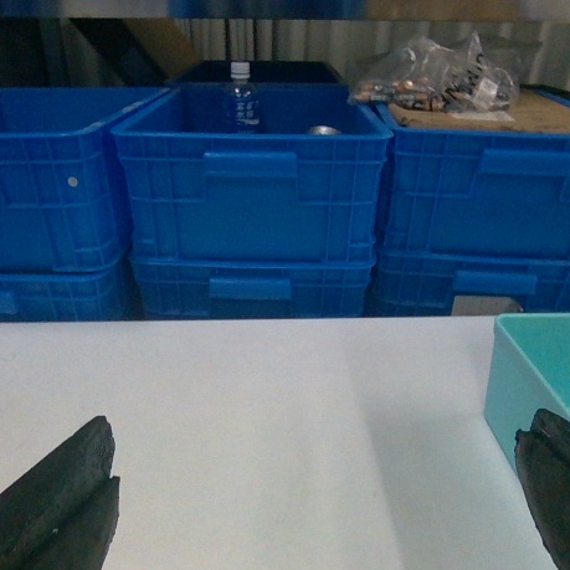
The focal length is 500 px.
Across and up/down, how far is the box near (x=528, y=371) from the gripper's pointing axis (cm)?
It's 17.8 centimetres right and 15.9 centimetres down.
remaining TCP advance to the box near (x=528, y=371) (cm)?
22.1 centimetres ahead.
